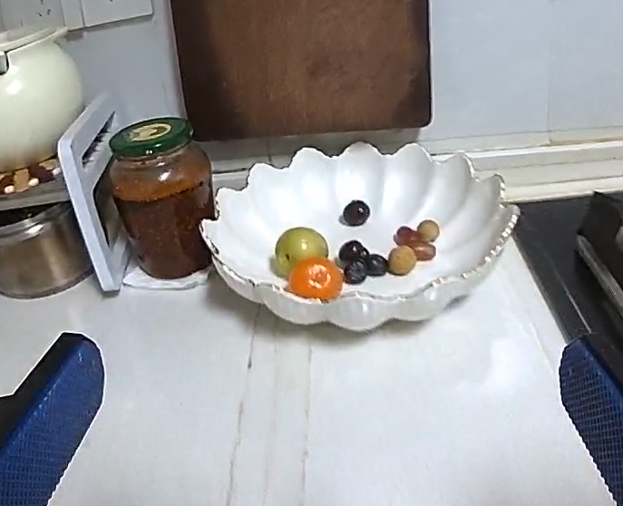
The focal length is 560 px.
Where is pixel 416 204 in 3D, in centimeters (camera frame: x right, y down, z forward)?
(11.4, -5.2, 59.7)

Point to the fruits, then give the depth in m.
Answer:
(352, 257), 0.510 m

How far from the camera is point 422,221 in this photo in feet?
1.80

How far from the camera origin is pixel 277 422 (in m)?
0.39

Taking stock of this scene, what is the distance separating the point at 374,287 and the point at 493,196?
0.15 meters

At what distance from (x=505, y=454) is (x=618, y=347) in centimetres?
13.9

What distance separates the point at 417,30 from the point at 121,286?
405mm

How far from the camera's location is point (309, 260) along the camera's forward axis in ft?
1.56

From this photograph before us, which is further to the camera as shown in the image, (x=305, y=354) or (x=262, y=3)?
(x=262, y=3)

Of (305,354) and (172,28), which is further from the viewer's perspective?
(172,28)

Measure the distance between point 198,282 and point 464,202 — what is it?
0.922ft

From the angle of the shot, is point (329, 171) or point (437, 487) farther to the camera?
point (329, 171)

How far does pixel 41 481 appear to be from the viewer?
88 mm

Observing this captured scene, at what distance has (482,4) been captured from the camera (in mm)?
543

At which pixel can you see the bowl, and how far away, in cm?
[465, 189], 55.9 cm

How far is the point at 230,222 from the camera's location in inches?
21.37

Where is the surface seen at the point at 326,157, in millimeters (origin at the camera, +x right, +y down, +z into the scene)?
(17, -107, 621)

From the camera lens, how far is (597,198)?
478mm

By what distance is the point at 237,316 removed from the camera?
0.50 metres
